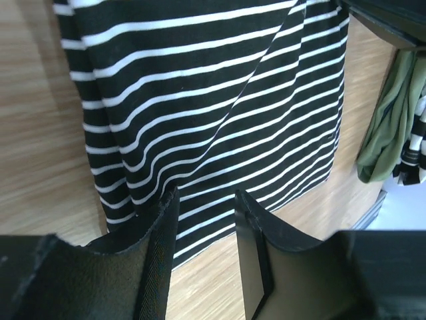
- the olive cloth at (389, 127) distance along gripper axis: 0.167 metres
